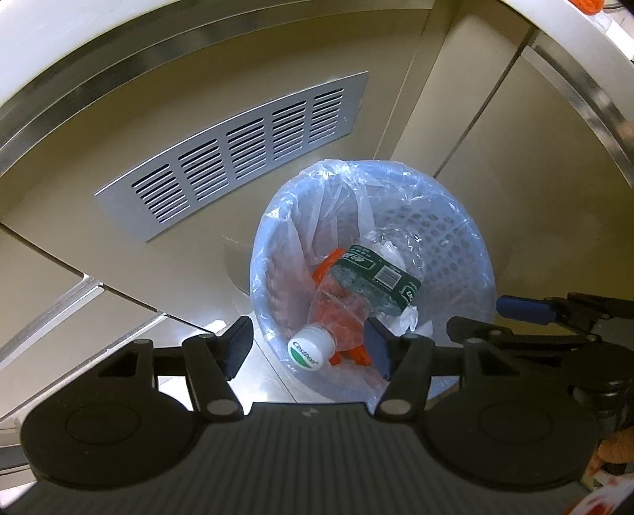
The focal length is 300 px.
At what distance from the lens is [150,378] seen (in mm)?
66

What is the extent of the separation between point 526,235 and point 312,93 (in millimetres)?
265

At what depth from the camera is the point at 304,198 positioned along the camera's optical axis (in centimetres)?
28.8

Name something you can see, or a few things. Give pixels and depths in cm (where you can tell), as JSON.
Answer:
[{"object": "white cap", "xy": [311, 349], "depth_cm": 22.4}, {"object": "orange wrapper", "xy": [325, 266]}, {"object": "green label", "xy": [376, 277]}, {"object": "grey louvred vent", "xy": [237, 154], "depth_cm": 21.7}, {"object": "pale blue perforated waste basket", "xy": [455, 222], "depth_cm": 30.0}, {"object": "metal strip", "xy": [587, 84]}]

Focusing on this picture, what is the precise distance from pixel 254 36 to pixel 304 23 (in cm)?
3.4

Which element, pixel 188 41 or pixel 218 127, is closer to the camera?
pixel 188 41

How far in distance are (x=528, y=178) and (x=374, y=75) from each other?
0.18 m

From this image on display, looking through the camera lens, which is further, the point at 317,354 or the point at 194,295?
the point at 194,295

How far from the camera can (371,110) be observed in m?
0.27

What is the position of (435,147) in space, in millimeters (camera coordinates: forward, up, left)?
(325, 128, -155)

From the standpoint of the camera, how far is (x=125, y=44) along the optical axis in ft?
0.29

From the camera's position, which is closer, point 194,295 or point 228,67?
point 228,67

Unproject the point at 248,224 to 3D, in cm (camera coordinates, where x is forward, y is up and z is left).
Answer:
(32.1, 3.1, 6.7)

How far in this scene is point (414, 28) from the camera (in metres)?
0.18

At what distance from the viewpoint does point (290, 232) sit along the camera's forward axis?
0.963ft

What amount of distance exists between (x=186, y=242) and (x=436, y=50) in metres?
0.32

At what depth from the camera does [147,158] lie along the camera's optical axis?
162 millimetres

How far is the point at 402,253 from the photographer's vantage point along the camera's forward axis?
1.215 feet
